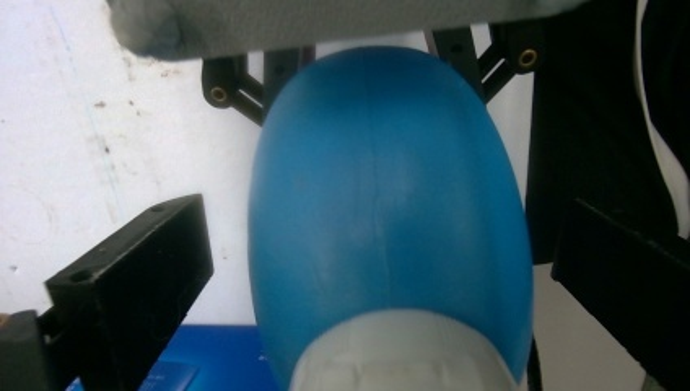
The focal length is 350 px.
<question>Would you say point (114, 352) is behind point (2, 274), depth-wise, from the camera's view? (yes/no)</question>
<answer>No</answer>
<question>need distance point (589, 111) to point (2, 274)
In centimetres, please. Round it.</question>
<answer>52 cm</answer>
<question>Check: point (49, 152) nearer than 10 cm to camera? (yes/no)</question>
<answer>No</answer>
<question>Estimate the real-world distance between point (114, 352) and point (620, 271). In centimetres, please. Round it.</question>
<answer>10 cm</answer>
